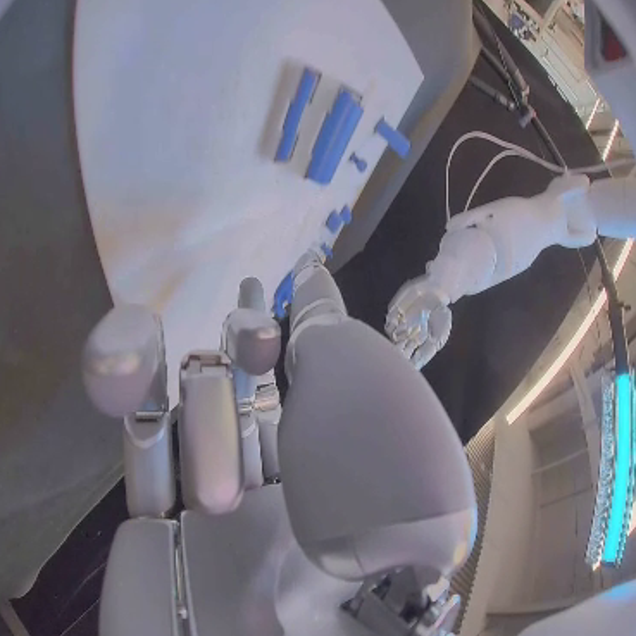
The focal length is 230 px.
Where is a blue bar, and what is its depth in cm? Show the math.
Location: (338, 128)
Opposite edges: (313, 180), (354, 94)
Size in pixels = √((354 - 313)² + (180 - 94)²) = 95 px
Real size ≈ 6.2 cm
Distance from the camera = focal length · real size / size in pixels = 230 · 6.2 / 95 = 15.0 cm
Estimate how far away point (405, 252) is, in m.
0.75
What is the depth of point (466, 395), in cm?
90.0
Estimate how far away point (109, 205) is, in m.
0.08
